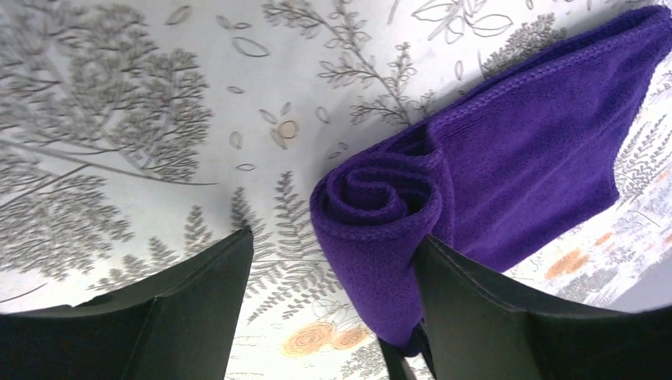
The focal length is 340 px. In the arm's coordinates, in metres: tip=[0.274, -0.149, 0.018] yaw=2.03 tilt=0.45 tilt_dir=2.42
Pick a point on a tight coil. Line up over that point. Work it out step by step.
Tight coil: pixel (380, 210)
Going straight down, the gripper lands at: (331, 238)
Gap right in the image ≈ 0.017 m
Gap up in the image ≈ 0.021 m
Image right, in the arm's axes = (cos(yaw), sin(yaw)) = (cos(2.03), sin(2.03)) = (-0.443, 0.896)
Image up, in the arm's axes = (-sin(yaw), cos(yaw)) = (-0.896, -0.443)
Move = gap right * image right + gap up * image up = 0.017 * (-0.443, 0.896) + 0.021 * (-0.896, -0.443) = (-0.026, 0.006) m
Target = tip + move = (0.274, -0.149) + (-0.026, 0.006) = (0.248, -0.143) m
Distance to move = sqrt((-0.026)^2 + 0.006^2) = 0.027 m
Already lined up (within 0.02 m)? 0.027 >= 0.02, so no
